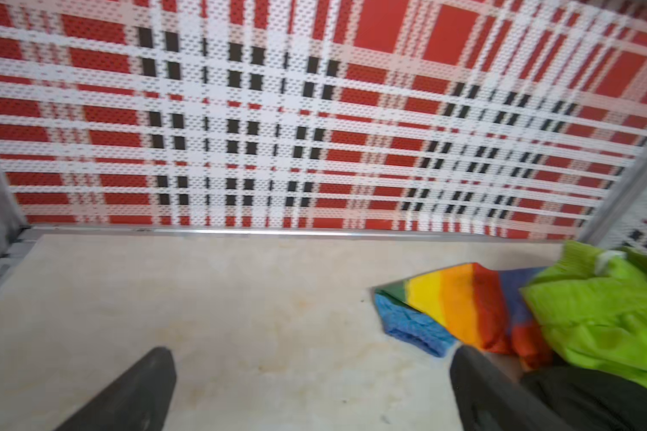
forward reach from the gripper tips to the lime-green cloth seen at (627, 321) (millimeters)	163
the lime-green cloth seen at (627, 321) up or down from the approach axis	down
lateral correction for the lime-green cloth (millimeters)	358 right
